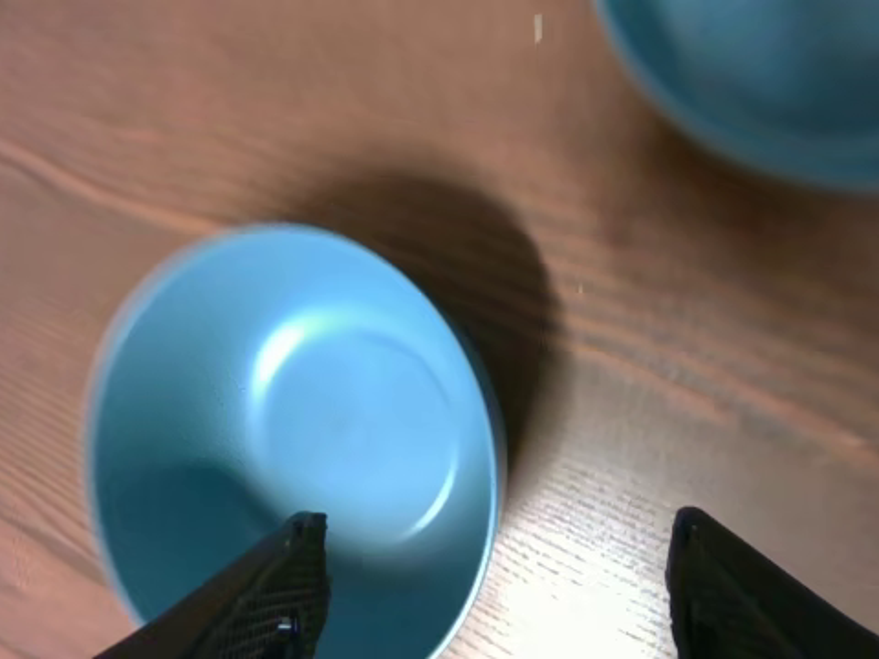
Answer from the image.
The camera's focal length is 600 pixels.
> Determine if the blue cup at (290,399) is positioned left of the end effector. Return a boolean.
true
> In the direction the gripper is pointing, how far off is the blue cup at (290,399)? Round it.
0.16 m
